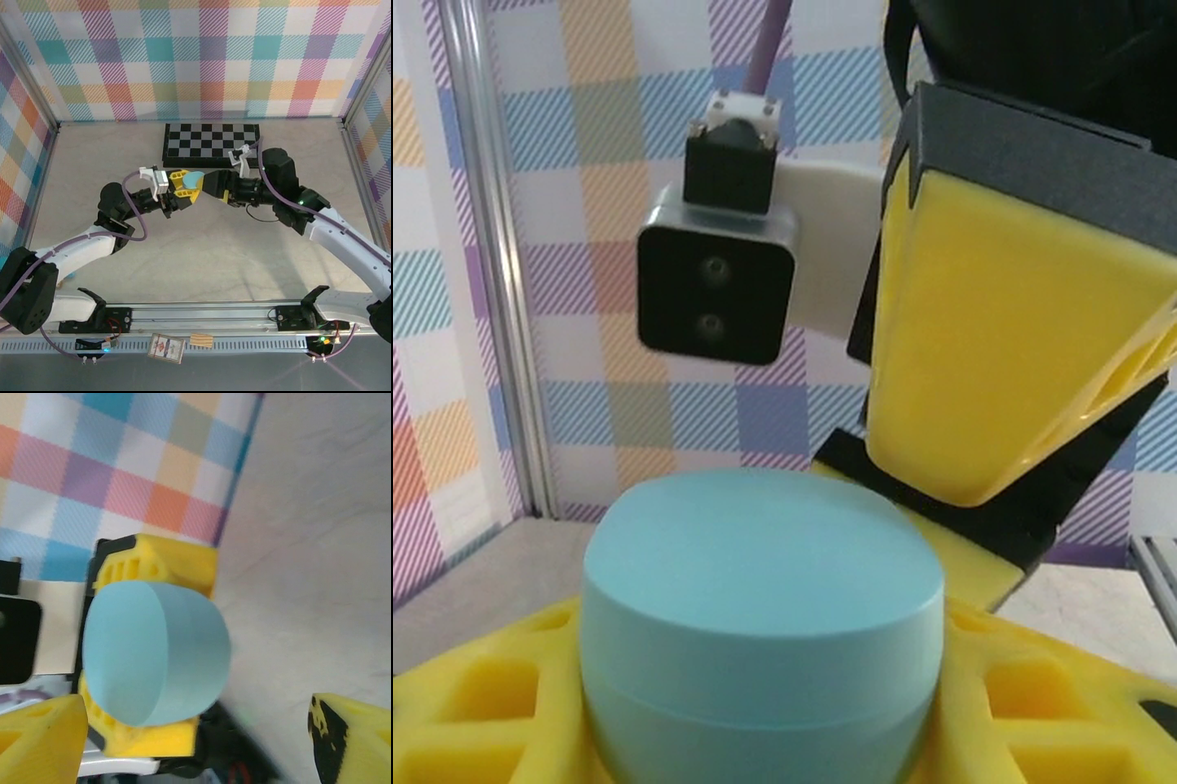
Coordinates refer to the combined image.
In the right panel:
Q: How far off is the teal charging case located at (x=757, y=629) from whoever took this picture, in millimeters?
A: approx. 53 mm
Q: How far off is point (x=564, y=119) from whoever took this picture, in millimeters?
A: approx. 737 mm
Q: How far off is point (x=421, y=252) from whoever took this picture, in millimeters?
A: approx. 689 mm
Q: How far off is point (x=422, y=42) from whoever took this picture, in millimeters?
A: approx. 680 mm
